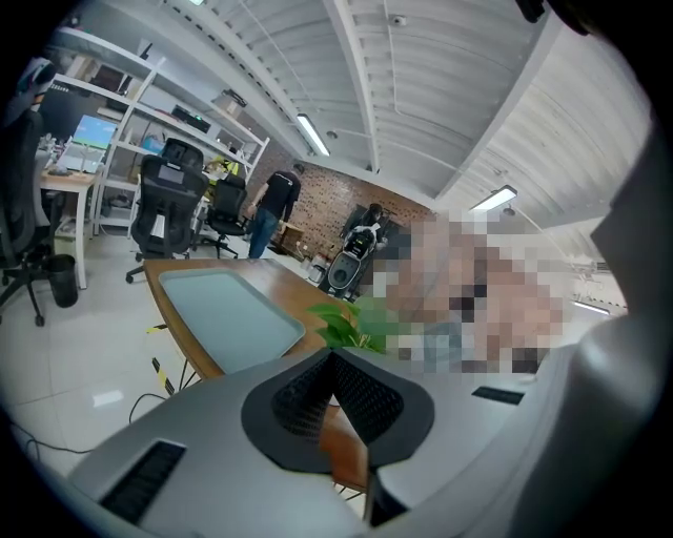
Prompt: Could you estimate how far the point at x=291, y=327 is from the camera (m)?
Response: 0.41 m

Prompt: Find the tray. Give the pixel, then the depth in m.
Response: x=227, y=310, 0.33 m

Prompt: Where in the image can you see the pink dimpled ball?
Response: pink dimpled ball not found

